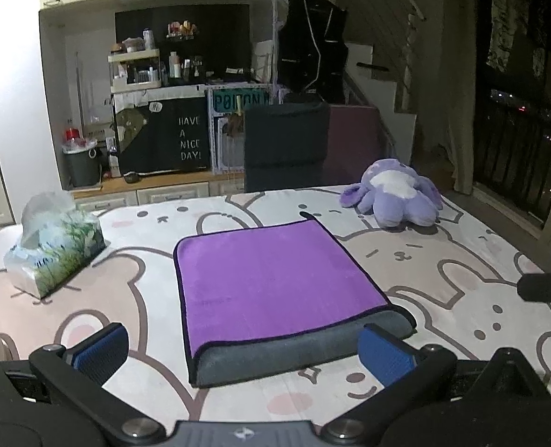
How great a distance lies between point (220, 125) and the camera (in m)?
2.161

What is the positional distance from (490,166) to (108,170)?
3.204 meters

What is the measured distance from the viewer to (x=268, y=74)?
7.093 feet

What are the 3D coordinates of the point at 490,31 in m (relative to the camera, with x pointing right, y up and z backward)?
(1.940, 1.716, -2.314)

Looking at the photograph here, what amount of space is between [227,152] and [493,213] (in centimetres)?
224.6

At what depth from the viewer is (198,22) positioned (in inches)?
84.68

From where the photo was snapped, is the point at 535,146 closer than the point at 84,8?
No

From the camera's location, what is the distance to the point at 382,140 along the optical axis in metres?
2.548

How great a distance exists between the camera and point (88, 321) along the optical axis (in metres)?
0.425

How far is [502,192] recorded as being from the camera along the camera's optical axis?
2651 mm

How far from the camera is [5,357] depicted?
32.8 cm

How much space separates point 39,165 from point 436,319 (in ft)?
7.568

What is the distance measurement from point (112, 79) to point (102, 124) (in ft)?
1.444

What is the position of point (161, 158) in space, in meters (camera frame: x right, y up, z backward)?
(-0.752, 0.441, -2.216)

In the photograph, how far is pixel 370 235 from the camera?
2.202 feet

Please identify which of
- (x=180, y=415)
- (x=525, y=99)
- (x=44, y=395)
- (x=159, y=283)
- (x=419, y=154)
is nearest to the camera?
(x=44, y=395)

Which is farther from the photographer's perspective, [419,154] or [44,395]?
[419,154]

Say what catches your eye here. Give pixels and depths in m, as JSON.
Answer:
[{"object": "table", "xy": [477, 278], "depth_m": 0.557}, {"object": "tissue pack", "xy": [58, 252], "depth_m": 0.471}, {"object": "purple plush toy", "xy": [394, 201], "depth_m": 0.683}, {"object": "folded towel", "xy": [272, 283], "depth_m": 0.524}]
